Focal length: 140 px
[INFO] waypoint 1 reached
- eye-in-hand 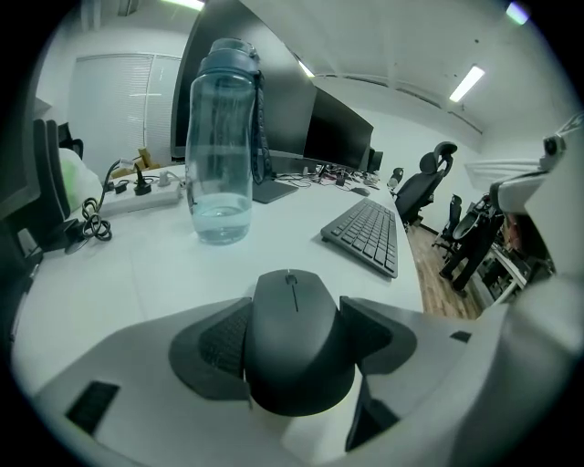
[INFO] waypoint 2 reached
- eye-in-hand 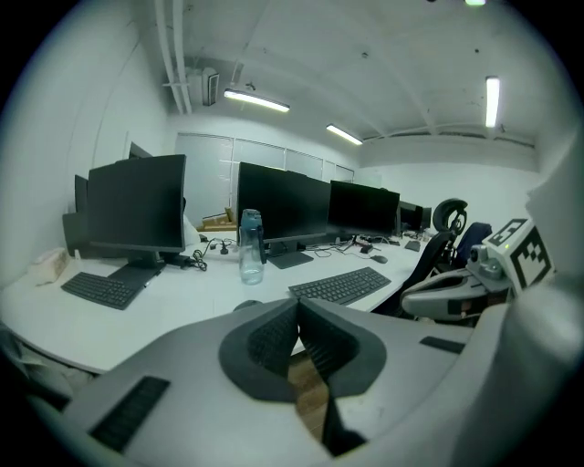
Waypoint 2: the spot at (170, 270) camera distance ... 44.5 centimeters.
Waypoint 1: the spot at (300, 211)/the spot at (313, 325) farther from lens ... The spot at (300, 211).
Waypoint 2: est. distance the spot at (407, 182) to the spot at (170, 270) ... 452.4 centimeters.
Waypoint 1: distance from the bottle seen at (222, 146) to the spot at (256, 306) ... 15.2 centimeters.
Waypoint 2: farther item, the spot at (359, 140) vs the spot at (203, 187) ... The spot at (359, 140).
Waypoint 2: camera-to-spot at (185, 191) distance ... 216.1 centimeters.
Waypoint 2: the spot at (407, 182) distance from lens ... 293.8 centimeters.
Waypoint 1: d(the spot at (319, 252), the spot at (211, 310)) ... 16.5 centimeters.
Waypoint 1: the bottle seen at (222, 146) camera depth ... 11.9 centimeters.
